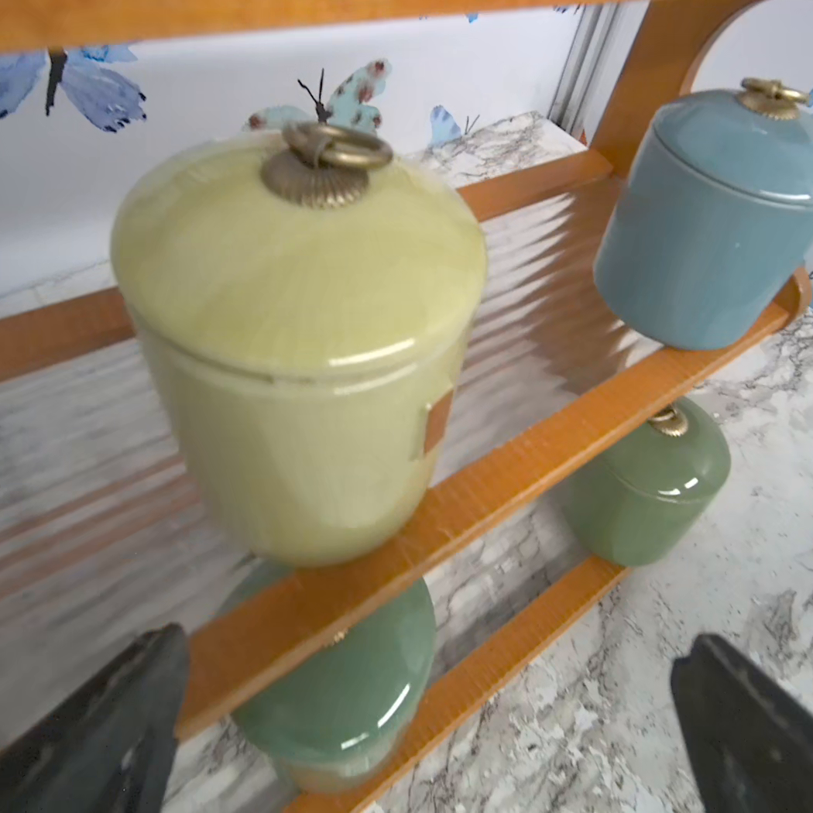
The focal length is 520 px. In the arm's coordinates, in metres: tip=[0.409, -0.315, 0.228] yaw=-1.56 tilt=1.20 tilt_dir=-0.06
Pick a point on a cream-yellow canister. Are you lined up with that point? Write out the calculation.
Cream-yellow canister: at (303, 341)
Spot straight below the gripper: (371, 740)
Offset right in the picture ≈ -0.028 m
Offset up in the picture ≈ 0.036 m
Picture right, in the arm's axes = (cos(yaw), sin(yaw)) = (cos(-1.56), sin(-1.56)) = (0.011, -1.000)
Picture up, in the arm's axes = (-sin(yaw), cos(yaw)) = (1.000, 0.011)
Move = offset right × picture right + offset up × picture up = -0.028 × (0.011, -1.000) + 0.036 × (1.000, 0.011) = (0.036, 0.028) m
Target = tip + move = (0.409, -0.315) + (0.036, 0.028) = (0.445, -0.287) m
Distance to move = √(0.036² + 0.028²) = 0.046 m
Lined up (within 0.02 m)? 0.046 ≥ 0.02, so no
